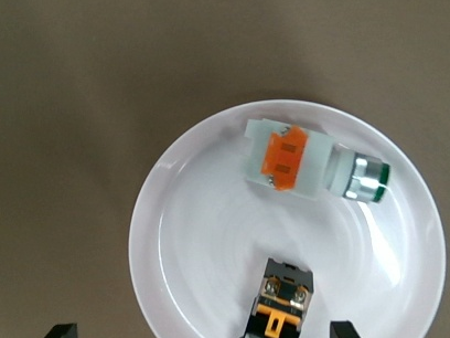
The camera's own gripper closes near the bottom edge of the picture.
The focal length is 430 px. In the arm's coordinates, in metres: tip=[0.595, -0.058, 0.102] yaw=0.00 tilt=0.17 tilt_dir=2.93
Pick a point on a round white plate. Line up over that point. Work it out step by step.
Round white plate: pixel (205, 232)
Going straight down, the gripper lands at: (241, 254)
Error right in the picture ~ -0.023 m
Error up in the picture ~ 0.014 m
Picture right, in the arm's axes = (cos(yaw), sin(yaw)) = (cos(0.00), sin(0.00)) = (1.000, 0.000)
Picture up, in the arm's axes = (-sin(yaw), cos(yaw)) = (0.000, 1.000)
Move = error right * picture right + error up * picture up = -0.023 * (1.000, 0.000) + 0.014 * (0.000, 1.000) = (-0.023, 0.014) m
New position = tip + move = (0.595, -0.058) + (-0.023, 0.014) = (0.572, -0.044) m
Distance to move = sqrt((-0.023)**2 + 0.014**2) = 0.027 m
Lined up already (within 0.02 m)? 0.027 >= 0.02, so no
